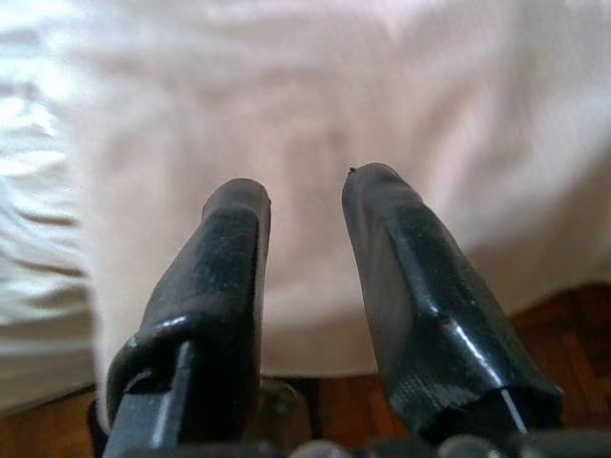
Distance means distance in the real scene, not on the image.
**Quick check: how far is the point at [62, 432] from the point at [412, 238]? Roughly is fine.**
About 113 centimetres.

**What is the distance between the camera and the point at [62, 432]? Roughly is fine.**
About 90 centimetres.

**Does the point at [373, 20] appear closer to the camera than the point at [155, 309] in this picture? (Y/N)**
N.

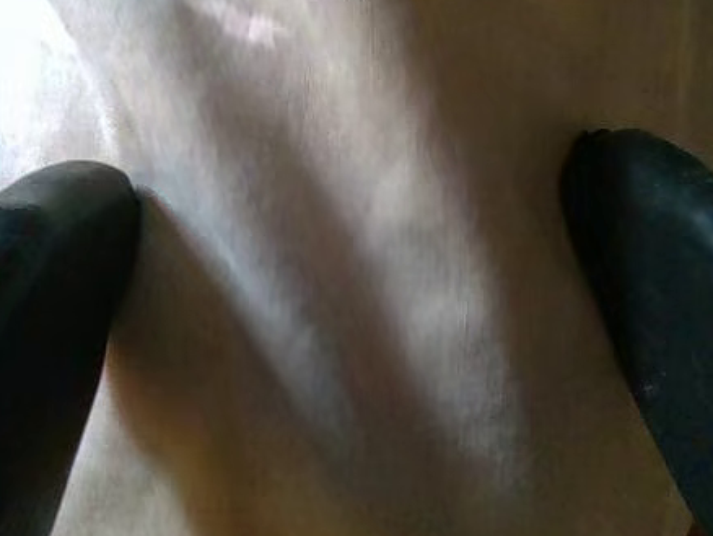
**Quick check: how far is the point at [661, 439] from the point at [355, 197]? Roughly is fine.**
About 5 centimetres.

**What is the distance between the camera and the point at [355, 197]? Roughly is fine.**
About 9 centimetres.

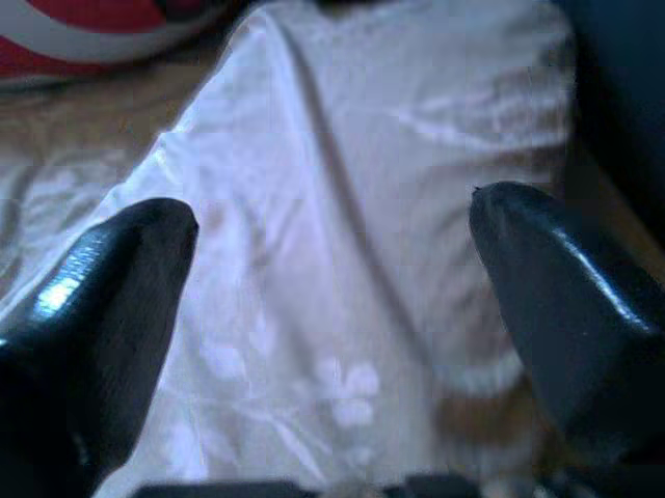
**Quick check: how far is the point at [43, 168] from the point at [288, 419]? Roughly is fine.**
About 49 centimetres.

**What is the distance between the camera and the point at [531, 273]? Roughly is fine.**
About 8 centimetres.

